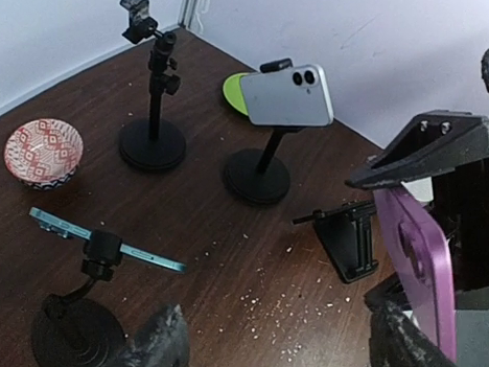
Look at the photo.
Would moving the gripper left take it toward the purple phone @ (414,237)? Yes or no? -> No
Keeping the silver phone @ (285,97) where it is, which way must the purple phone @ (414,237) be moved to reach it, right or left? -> left
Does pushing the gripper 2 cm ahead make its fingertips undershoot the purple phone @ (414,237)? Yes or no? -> Yes
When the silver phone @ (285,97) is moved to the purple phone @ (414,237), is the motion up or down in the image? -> down
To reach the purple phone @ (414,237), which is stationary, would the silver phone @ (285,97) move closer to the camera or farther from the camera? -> closer
